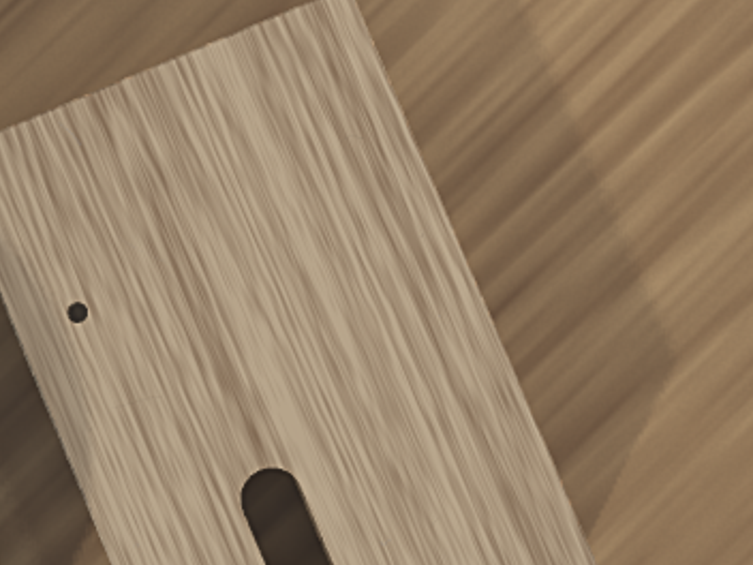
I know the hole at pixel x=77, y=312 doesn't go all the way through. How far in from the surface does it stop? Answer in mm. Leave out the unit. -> 7
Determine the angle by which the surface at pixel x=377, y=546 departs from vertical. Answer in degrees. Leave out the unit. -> 90
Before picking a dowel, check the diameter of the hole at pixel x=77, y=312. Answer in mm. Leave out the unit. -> 4
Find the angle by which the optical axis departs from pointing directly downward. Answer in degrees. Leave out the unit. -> 6
